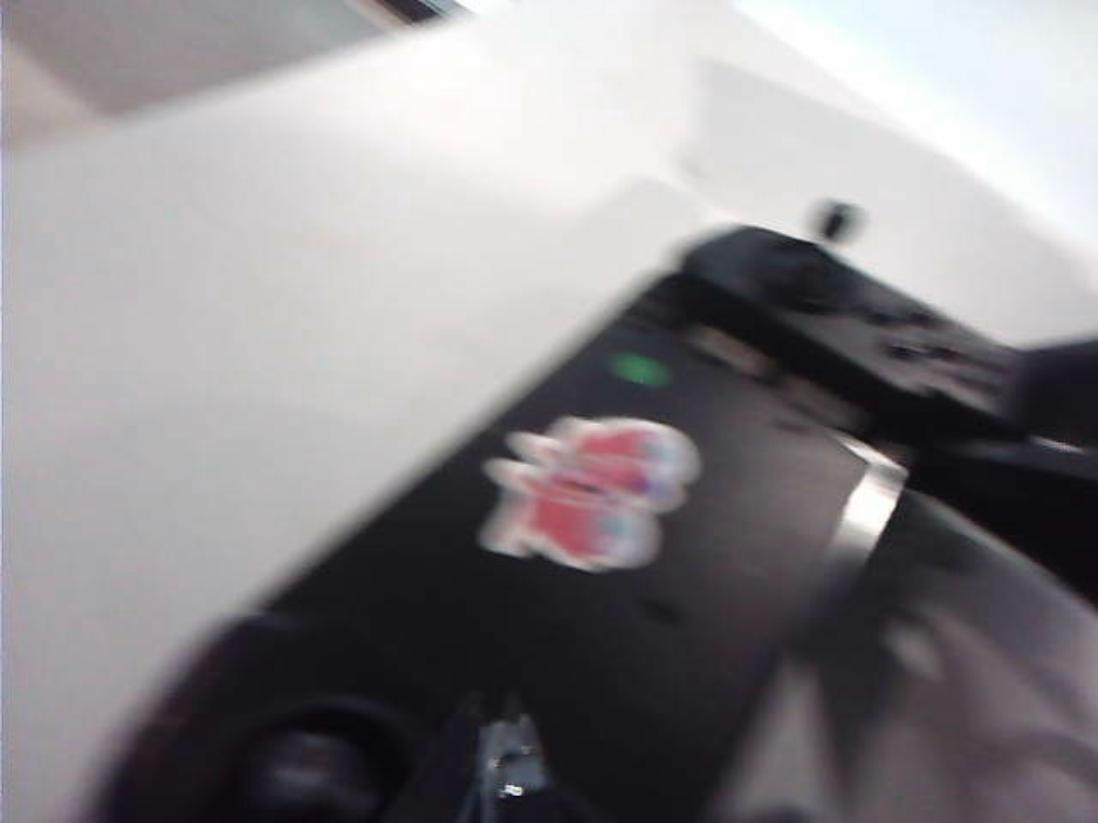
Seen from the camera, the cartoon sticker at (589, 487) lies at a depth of 16.0 cm.
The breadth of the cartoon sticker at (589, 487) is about 4.0 cm.
